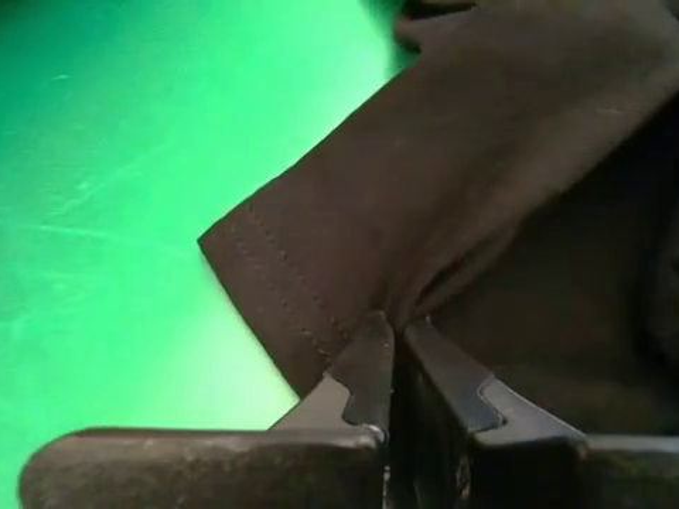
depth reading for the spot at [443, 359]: 7.9 cm
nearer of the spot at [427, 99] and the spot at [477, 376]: the spot at [477, 376]
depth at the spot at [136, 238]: 12.1 cm
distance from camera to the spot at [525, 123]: 12.0 cm
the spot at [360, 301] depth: 11.1 cm
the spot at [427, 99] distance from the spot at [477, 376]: 8.4 cm
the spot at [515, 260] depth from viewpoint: 11.6 cm
